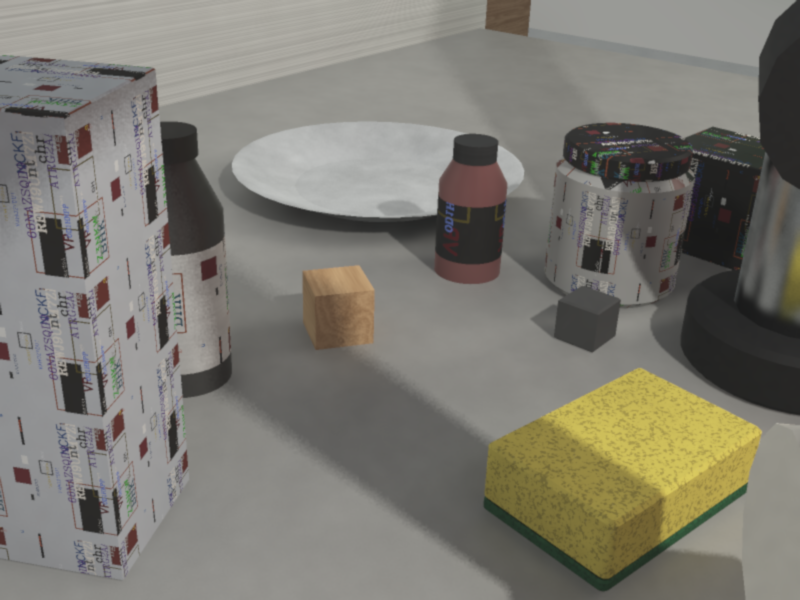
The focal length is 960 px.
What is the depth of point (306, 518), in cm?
43.9
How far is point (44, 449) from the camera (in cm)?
37.6
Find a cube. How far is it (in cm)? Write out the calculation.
Location: (587, 318)
Endpoints: (557, 309), (616, 328)
Size in the image = √((616 − 557)² + (328 − 309)²) = 62 px
Real size ≈ 4.0 cm
Distance = focal length × real size ÷ size in the image = 960 × 4.0 ÷ 62 = 61.9 cm
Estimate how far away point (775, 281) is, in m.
0.532
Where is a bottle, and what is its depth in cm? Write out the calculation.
Location: (471, 212)
Endpoints: (465, 283), (477, 134)
Size in the image = √((477 − 465)² + (283 − 134)²) = 149 px
Real size ≈ 10.2 cm
Distance = focal length × real size ÷ size in the image = 960 × 10.2 ÷ 149 = 65.7 cm
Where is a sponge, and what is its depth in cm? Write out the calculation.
Location: (619, 474)
Endpoints: (574, 401), (674, 543)
Size in the image = √((674 − 574)² + (543 − 401)²) = 174 px
Real size ≈ 7.9 cm
Distance = focal length × real size ÷ size in the image = 960 × 7.9 ÷ 174 = 43.6 cm
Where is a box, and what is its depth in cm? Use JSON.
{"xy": [85, 317], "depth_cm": 34.4}
